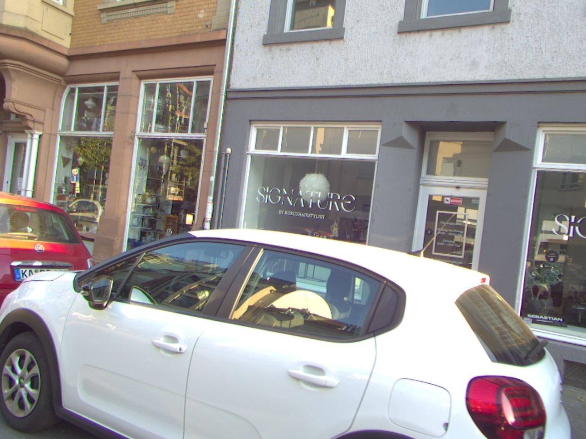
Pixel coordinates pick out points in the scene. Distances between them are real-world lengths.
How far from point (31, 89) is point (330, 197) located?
7400 mm

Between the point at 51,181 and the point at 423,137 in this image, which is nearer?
the point at 423,137

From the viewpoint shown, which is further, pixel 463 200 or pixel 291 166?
pixel 291 166

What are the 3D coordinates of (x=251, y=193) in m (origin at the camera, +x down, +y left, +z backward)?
(-0.43, 0.72, -7.93)

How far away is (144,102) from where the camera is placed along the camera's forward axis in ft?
30.7

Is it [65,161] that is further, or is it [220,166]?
[65,161]

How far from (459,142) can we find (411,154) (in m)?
0.82

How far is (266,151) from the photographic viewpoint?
295 inches

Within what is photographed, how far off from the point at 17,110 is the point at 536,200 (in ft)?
33.0

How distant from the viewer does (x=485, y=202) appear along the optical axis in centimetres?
617

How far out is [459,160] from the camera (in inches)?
251

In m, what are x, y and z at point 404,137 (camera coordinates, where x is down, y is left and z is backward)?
(-1.10, -1.57, -6.22)

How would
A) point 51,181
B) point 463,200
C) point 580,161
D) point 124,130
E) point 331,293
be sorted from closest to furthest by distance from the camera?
point 331,293 < point 580,161 < point 463,200 < point 124,130 < point 51,181

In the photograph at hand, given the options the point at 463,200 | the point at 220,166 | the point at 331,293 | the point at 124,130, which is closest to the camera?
the point at 331,293

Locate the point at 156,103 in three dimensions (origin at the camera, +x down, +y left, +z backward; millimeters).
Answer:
(-2195, 2667, -9026)

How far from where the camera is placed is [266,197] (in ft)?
24.4

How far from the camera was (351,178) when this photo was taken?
11.9 meters

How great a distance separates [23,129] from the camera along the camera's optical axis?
10713mm

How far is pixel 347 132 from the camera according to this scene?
6.77 metres

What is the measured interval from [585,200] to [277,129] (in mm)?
7081

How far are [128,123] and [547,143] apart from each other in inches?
296

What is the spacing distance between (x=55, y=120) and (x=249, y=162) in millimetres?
5510

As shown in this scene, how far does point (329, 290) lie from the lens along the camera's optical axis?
3476mm
